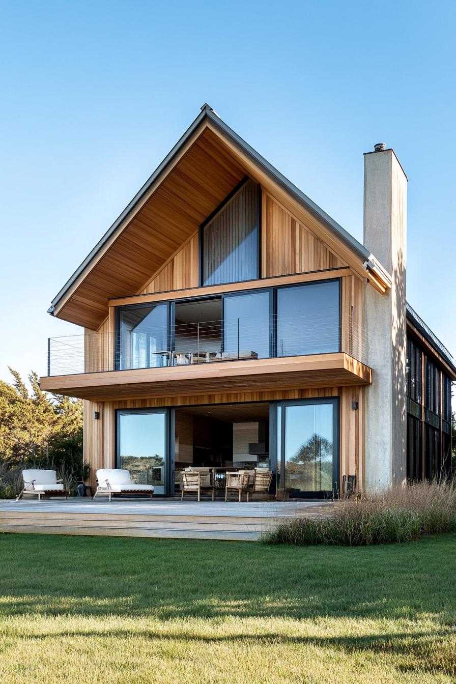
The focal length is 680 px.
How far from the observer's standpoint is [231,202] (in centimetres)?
1611

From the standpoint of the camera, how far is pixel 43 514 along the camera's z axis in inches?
411

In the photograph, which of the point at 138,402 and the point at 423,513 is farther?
the point at 138,402

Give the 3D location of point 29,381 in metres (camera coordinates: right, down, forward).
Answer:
(-9.88, 1.97, 33.78)

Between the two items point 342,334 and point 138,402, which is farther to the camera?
point 138,402

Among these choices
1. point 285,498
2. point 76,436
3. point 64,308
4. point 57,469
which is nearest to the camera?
point 285,498

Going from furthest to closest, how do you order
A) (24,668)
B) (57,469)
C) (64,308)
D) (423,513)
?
(57,469) → (64,308) → (423,513) → (24,668)

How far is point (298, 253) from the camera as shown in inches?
589

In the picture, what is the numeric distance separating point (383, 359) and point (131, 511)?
636 centimetres

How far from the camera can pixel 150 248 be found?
16000mm

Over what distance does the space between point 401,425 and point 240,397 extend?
3.54 meters

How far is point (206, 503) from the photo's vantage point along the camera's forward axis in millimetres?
12922

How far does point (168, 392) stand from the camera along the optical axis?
51.4 ft

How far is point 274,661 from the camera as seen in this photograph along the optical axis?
11.2 ft

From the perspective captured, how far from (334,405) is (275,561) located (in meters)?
7.88

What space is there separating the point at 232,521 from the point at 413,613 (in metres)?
5.09

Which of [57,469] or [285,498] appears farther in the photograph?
[57,469]

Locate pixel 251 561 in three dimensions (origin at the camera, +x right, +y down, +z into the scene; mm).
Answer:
(226, 2141, 6625)

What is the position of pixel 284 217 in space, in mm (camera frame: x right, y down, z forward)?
(1279, -2816, 15281)

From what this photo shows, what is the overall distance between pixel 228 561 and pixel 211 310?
35.7 ft

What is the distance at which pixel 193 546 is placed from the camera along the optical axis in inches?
321

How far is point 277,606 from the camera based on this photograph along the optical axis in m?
4.62

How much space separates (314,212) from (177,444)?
296 inches
